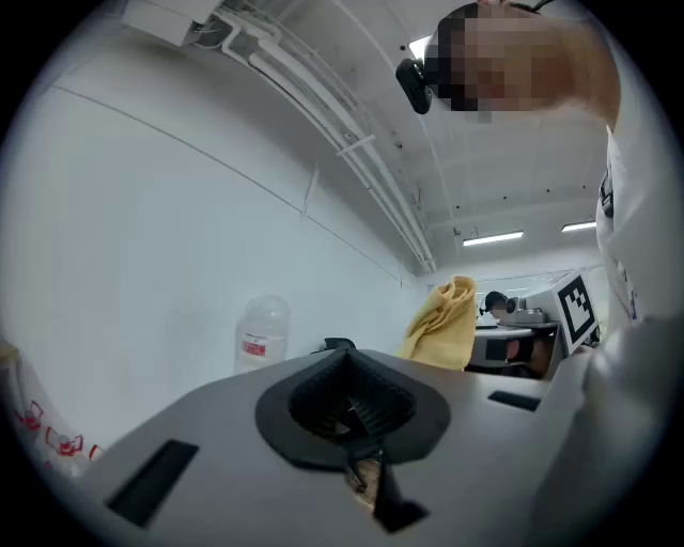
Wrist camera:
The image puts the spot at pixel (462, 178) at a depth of 88.7 in.
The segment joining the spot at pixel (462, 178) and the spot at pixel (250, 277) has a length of 136.0 in.
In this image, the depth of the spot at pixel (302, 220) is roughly 51.2 in.
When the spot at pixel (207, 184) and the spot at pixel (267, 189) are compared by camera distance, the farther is the spot at pixel (267, 189).
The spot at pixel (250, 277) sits 36.4 in from the camera.
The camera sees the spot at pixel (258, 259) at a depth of 38.3 in.
